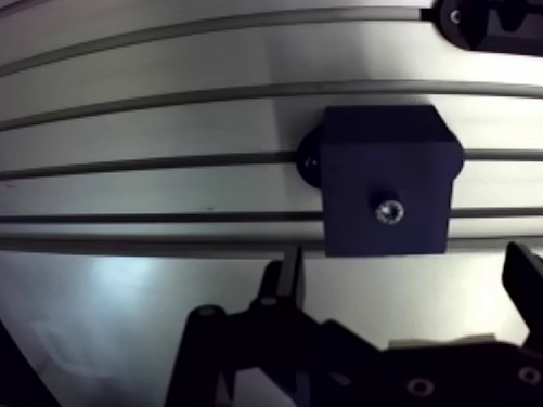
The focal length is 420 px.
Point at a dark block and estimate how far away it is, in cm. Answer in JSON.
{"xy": [358, 152], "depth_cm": 21.9}
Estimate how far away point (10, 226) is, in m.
0.343
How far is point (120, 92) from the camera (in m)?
0.272
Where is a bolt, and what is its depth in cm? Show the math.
Location: (388, 209)
Edge pixels: (375, 212), (403, 212)
Span in the image = 403 - 375 = 28 px
Real span ≈ 1.6 cm
Distance = focal length · real span / span in the image = 420 · 1.6 / 28 = 24.0 cm
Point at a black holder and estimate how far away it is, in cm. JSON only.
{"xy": [508, 22], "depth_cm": 21.3}
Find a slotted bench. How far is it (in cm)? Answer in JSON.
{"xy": [146, 118], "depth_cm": 28.3}
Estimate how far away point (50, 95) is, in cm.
27.2
